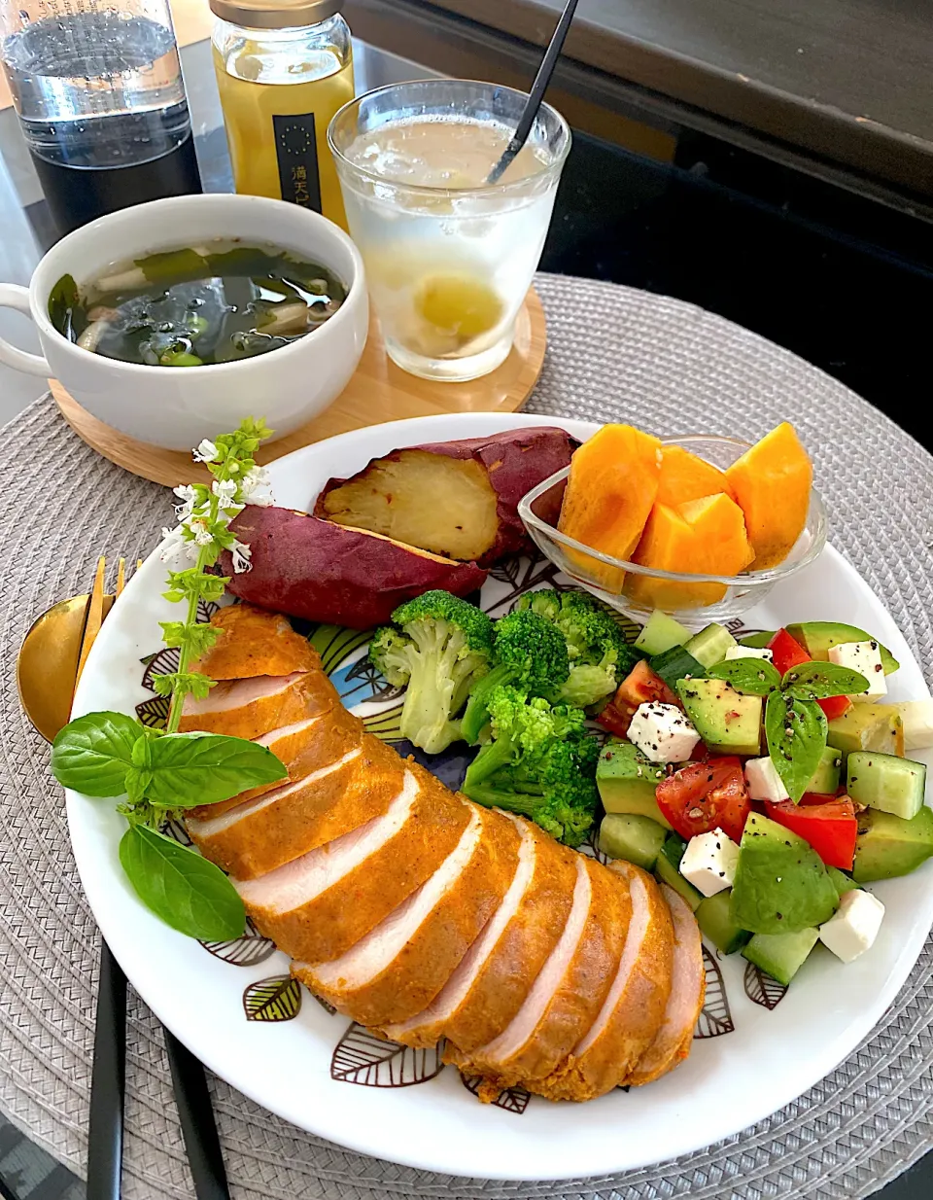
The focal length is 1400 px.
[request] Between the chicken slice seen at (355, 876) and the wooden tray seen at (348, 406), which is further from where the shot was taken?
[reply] The wooden tray is further.
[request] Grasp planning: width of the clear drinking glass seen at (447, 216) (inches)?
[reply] 2.9 inches, roughly.
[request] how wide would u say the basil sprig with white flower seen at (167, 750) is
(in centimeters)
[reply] 5.8 centimeters, roughly.
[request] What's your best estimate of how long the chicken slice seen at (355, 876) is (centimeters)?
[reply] Roughly 6.2 centimeters.
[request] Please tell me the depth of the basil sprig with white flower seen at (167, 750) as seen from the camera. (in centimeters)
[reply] 37.1 centimeters, roughly.
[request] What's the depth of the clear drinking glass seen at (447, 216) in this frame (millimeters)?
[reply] That's 470 millimeters.
